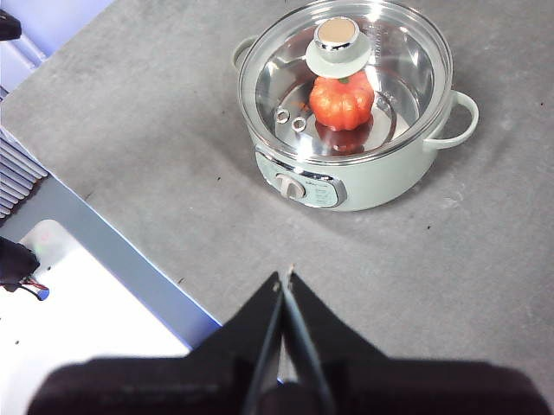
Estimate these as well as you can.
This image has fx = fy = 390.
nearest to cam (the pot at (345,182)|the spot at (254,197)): pot at (345,182)
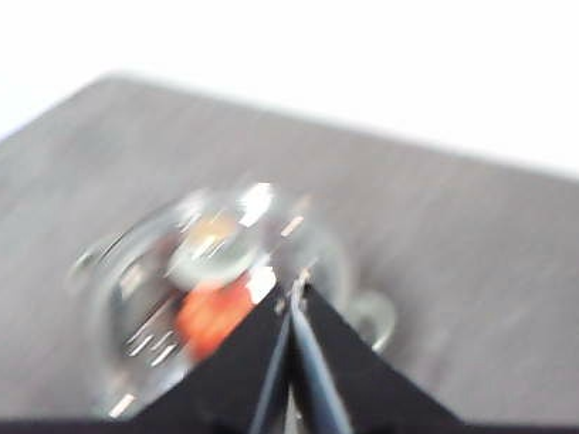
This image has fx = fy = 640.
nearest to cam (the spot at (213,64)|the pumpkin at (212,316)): pumpkin at (212,316)
